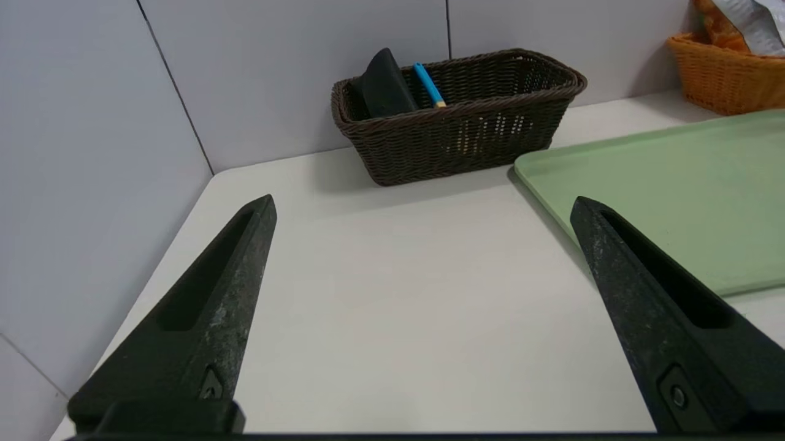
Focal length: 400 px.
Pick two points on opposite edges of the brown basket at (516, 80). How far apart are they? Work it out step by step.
True size ≈ 25.8 cm
Opposite edges: (346, 135), (576, 95)
Size in the image = √((576 − 346)² + (135 − 95)²) = 233 px
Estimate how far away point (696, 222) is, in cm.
36.3
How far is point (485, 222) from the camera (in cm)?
41.9
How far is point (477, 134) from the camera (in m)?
0.465
